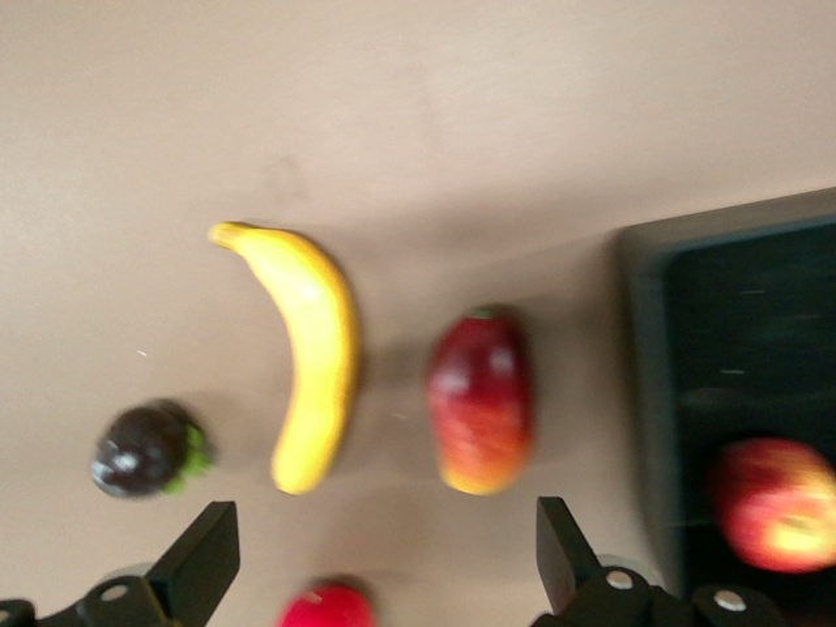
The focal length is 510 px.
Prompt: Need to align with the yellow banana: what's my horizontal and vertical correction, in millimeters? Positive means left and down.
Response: [56, -29]

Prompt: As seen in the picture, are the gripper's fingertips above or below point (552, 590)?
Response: above

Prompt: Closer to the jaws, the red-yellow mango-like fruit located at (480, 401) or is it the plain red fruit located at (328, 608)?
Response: red-yellow mango-like fruit

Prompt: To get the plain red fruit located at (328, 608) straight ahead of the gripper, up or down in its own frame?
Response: down

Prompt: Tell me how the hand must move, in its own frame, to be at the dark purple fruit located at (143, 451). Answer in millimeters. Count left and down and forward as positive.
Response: [171, 37, 158]

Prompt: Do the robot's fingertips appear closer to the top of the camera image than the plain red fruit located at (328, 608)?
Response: yes

